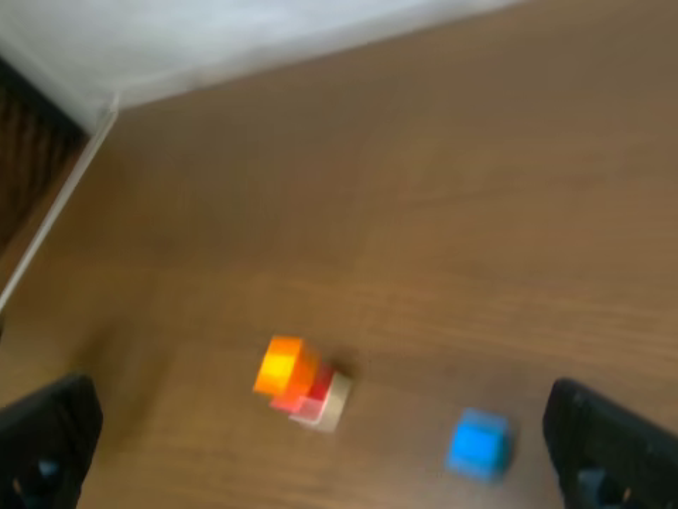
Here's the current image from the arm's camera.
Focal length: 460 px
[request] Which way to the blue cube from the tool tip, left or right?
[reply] Right.
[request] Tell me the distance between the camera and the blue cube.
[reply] About 10.4 in.
